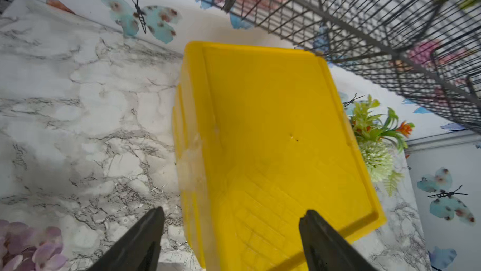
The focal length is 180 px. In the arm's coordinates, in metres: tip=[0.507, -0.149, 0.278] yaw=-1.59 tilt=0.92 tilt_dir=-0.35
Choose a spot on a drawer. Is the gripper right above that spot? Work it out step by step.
Drawer: pixel (271, 132)
Going straight down, the gripper lands at: (208, 209)
Error right in the picture ≈ 0.058 m
Error up in the picture ≈ 0.060 m
Picture right, in the arm's axes = (cos(yaw), sin(yaw)) = (cos(-1.59), sin(-1.59)) = (-0.019, -1.000)
Picture up, in the arm's axes = (-sin(yaw), cos(yaw)) = (1.000, -0.019)
Move = error right × picture right + error up × picture up = 0.058 × (-0.019, -1.000) + 0.060 × (1.000, -0.019) = (0.059, -0.059) m
Target = tip + move = (0.507, -0.149) + (0.059, -0.059) = (0.566, -0.208) m
Distance to move = √(0.059² + (-0.059)²) = 0.083 m
Lined up (within 0.02 m)? 0.083 ≥ 0.02, so no
